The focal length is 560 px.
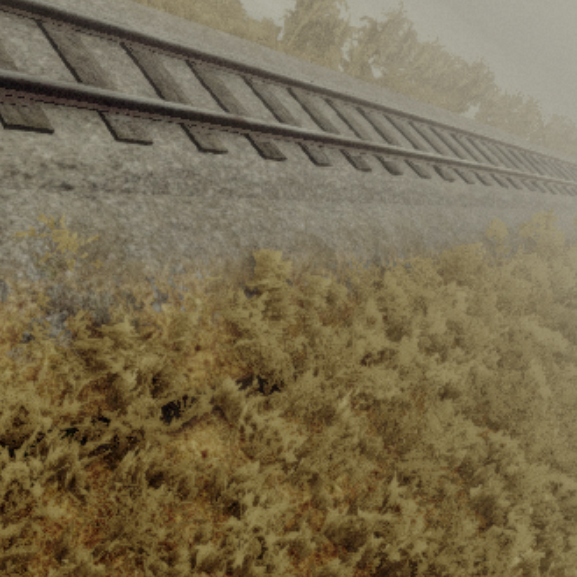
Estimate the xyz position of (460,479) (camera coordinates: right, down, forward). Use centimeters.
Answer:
(188, 207, 592)

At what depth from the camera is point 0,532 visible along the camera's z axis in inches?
121

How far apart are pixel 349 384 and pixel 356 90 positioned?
833cm

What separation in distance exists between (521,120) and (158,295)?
68.5ft

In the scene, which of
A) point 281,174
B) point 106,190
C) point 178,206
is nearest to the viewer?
point 106,190

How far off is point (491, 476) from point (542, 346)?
3352 mm

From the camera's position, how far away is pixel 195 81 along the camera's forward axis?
301 inches

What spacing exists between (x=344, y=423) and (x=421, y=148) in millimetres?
7585

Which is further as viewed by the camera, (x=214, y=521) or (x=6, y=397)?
(x=214, y=521)

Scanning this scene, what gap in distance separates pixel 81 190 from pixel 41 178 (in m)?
0.33

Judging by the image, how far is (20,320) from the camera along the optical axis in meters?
4.19

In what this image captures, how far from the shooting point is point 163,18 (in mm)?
9036

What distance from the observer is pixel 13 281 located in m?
4.22

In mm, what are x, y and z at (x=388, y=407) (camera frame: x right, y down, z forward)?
(1012, 1170, 5471)

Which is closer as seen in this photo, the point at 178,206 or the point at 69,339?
the point at 69,339

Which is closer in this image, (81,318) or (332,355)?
(81,318)

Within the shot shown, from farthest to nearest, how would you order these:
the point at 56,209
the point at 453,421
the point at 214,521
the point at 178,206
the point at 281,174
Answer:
the point at 281,174, the point at 453,421, the point at 178,206, the point at 56,209, the point at 214,521

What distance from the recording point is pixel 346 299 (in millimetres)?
6756

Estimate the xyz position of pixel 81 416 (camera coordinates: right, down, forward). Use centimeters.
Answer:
(-139, 88, 413)

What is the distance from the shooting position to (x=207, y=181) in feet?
20.4

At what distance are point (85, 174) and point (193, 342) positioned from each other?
1.77 metres

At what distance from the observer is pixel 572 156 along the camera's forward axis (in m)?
26.2

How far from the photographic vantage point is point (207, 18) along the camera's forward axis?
10.7 m
